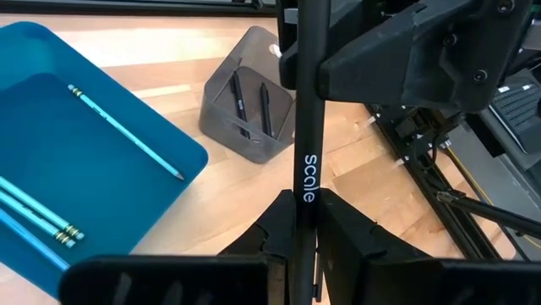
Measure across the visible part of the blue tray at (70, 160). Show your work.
Real size ≈ 17.0 cm
Edge pixels: (12, 216), (114, 81)
Apparent size = √((114 - 12)² + (216 - 81)²) = 169 px
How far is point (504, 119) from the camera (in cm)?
73.3
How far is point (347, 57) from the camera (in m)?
0.087
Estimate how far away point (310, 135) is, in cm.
9.3
